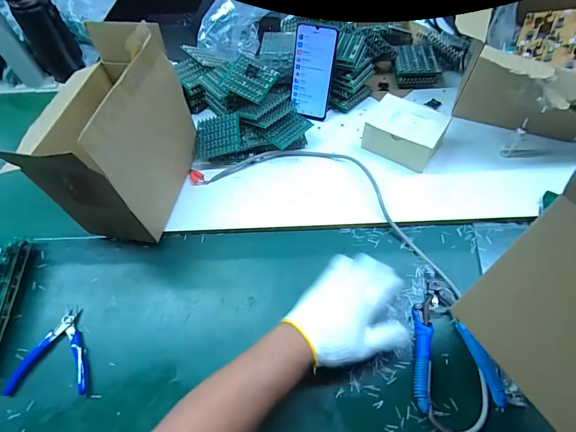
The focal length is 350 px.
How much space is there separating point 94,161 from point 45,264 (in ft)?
0.928

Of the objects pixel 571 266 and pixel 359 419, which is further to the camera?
pixel 359 419

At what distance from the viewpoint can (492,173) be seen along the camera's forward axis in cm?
57.1

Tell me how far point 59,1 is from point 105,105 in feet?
2.351

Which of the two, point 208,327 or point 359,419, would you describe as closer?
point 359,419

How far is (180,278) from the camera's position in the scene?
554 millimetres

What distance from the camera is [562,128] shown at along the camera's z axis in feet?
2.040

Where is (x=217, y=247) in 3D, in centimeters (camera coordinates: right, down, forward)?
(-11.5, 5.2, 57.6)

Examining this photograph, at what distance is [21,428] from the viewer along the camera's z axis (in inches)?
17.79

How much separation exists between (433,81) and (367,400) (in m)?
0.609

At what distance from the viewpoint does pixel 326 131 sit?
26.79 inches

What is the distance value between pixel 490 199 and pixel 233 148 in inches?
17.56

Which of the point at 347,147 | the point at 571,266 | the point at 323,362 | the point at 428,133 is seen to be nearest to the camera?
the point at 571,266

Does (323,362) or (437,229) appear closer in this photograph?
(323,362)

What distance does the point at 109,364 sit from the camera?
489 mm

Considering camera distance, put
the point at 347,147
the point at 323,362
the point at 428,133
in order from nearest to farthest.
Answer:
the point at 323,362
the point at 428,133
the point at 347,147

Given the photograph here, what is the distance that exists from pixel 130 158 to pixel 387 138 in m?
0.407

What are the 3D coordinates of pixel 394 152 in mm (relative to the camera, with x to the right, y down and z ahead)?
(184, -110, 608)

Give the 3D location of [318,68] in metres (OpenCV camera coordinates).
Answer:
(0.056, -0.271, 0.645)

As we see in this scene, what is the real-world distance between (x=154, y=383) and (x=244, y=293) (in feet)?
0.553

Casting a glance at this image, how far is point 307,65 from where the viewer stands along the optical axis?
0.648m

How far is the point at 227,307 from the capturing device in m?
0.526

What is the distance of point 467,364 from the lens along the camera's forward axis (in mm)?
470
